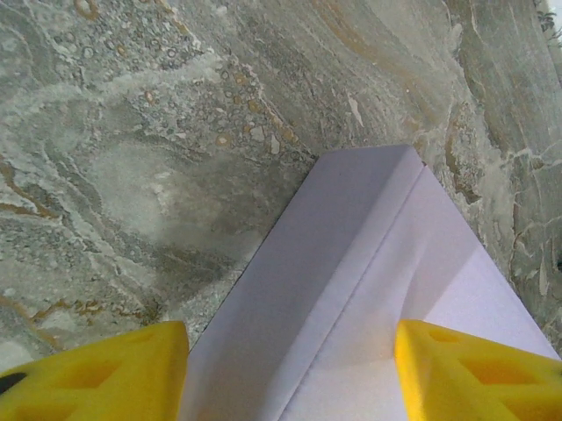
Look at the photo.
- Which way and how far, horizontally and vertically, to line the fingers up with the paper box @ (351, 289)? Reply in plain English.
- In the plane perpendicular to the gripper's axis, the tool must move to align with the paper box @ (351, 289) by 15 mm to the right and 19 mm up.
